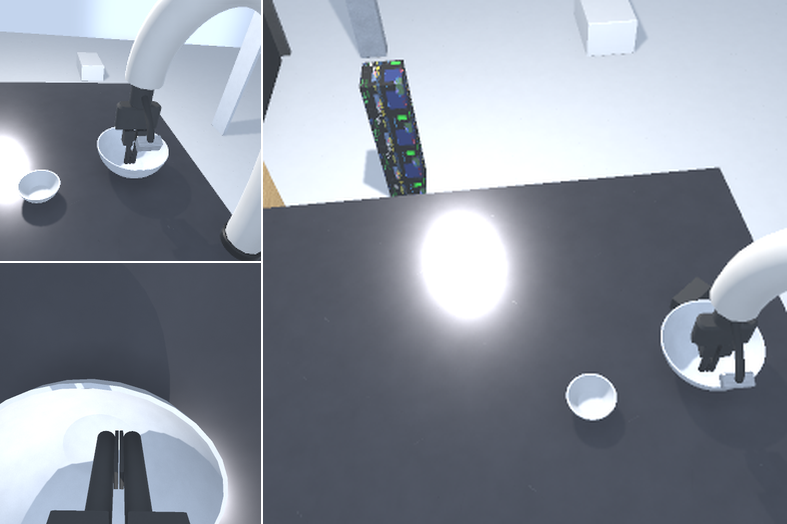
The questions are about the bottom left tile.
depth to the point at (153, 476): 21.2 cm
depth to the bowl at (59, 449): 20.6 cm
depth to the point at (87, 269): 14.8 cm
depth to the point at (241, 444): 21.6 cm
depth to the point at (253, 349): 17.7 cm
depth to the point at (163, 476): 20.6 cm
